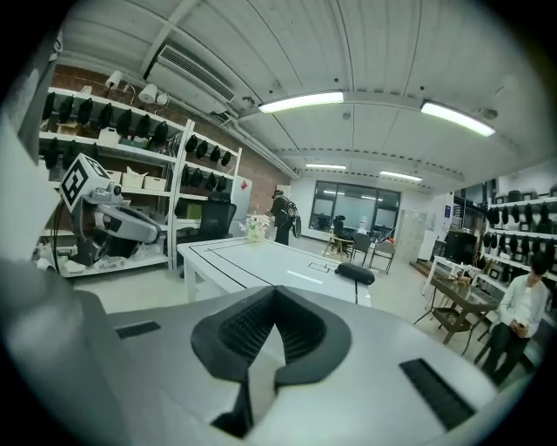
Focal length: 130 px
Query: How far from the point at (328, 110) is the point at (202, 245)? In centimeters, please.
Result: 270.1 centimeters
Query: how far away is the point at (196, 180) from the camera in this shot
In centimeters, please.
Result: 155.2 centimeters
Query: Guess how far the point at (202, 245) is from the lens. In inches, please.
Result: 24.5 inches
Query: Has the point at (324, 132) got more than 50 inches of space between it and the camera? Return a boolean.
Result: True
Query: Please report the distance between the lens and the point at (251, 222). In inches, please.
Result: 33.6 inches
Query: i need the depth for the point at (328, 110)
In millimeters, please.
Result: 1821 millimeters
